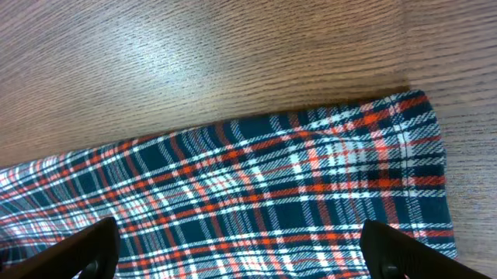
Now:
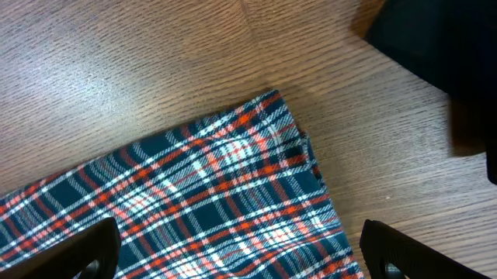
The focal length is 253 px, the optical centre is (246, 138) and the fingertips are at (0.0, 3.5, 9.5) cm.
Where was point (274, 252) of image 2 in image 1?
[354, 273]
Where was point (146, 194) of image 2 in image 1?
[230, 176]
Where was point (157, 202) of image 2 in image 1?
[238, 187]
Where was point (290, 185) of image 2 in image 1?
[406, 208]
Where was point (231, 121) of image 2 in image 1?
[353, 118]
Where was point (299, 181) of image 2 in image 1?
[422, 207]
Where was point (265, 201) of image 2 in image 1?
[365, 216]
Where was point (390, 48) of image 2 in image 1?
out of view
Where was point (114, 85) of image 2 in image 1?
[223, 56]
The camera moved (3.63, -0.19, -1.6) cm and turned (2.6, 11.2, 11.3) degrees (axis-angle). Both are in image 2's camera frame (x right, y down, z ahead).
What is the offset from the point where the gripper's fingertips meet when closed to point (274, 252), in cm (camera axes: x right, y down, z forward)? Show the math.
In image 1: (354, 273)
Lens distortion: small
Corrected for the turn = (354, 273) rotated by (-2.6, -11.2, -11.3) degrees = (325, 260)
Parallax in x = 325 - 274 = 51 px
Pixels from centre = 325 - 246 = 79 px
Depth = (focal length * move right - pixels from centre * move ahead) / parallax = (253 * 3.63 - 79 * (-1.6)) / 51 = (918.39 - (-126.4)) / 51 = 1044.79 / 51 = 20.5 cm
Right of the camera = (x - centre x) * depth / focal length = (274 - 246) * 20.5 / 253 = 2.3 cm
Down from the camera = (y - centre y) * depth / focal length = (252 - 138) * 20.5 / 253 = 9.2 cm
Offset = (right, down, depth) - fingertips = (2.3, 9.2, 20.5) - (0.0, 3.5, 9.5) = (2.3, 5.7, 11.0) cm
Is that point where the fingertips would close? no
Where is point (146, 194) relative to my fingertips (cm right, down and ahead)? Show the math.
In image 1: (230, 176)
Lens distortion: small
Corrected for the turn = (230, 176) rotated by (-2.6, -11.2, -11.3) degrees = (188, 197)
Parallax in x = 188 - 146 = 42 px
Pixels from centre = 188 - 246 = -58 px
Depth = (focal length * move right - pixels from centre * move ahead) / parallax = (253 * 3.63 - (-58) * (-1.6)) / 42 = (918.39 - 92.8) / 42 = 825.59 / 42 = 19.7 cm
Right of the camera = (x - centre x) * depth / focal length = (146 - 246) * 19.7 / 253 = -7.8 cm
Down from the camera = (y - centre y) * depth / focal length = (194 - 138) * 19.7 / 253 = 4.4 cm
Offset = (right, down, depth) - fingertips = (-7.8, 4.4, 19.7) - (0.0, 3.5, 9.5) = (-7.8, 0.9, 10.2) cm
Is that point where the fingertips would close? no
